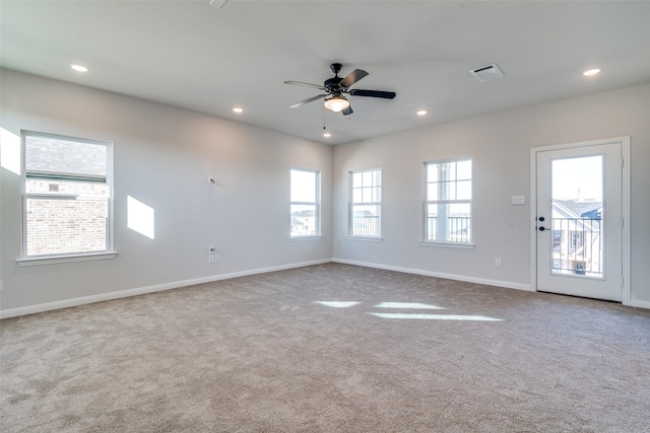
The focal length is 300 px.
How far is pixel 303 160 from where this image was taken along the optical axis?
6.42 meters

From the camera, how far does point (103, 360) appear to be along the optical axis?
2.35 metres

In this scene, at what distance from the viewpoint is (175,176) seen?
15.0 feet

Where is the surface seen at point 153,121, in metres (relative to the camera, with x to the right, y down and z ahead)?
(-2.47, -1.38, 4.37)

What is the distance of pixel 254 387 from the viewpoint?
1982mm

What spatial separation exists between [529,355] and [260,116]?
4642mm

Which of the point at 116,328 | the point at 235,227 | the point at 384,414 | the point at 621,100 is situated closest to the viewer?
the point at 384,414

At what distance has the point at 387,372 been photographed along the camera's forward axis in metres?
2.17

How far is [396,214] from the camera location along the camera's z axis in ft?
19.6

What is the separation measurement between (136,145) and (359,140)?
13.6ft

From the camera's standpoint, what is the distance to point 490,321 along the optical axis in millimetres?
3172

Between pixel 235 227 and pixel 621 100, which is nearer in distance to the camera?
pixel 621 100

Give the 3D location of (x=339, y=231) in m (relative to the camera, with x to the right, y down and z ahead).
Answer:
(0.34, 0.35, 6.94)

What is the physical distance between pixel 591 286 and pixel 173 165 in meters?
6.11

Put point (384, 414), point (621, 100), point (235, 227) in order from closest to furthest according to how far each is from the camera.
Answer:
point (384, 414), point (621, 100), point (235, 227)

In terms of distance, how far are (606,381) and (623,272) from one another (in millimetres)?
2576

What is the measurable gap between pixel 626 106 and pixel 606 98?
0.23 metres

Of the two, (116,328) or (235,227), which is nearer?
(116,328)

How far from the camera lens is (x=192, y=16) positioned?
2.46 meters

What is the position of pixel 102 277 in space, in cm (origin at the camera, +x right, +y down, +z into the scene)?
(-291, 79, 394)

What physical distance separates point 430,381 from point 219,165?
4.40m

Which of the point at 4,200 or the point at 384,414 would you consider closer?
the point at 384,414

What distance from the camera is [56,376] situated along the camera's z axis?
2111 mm
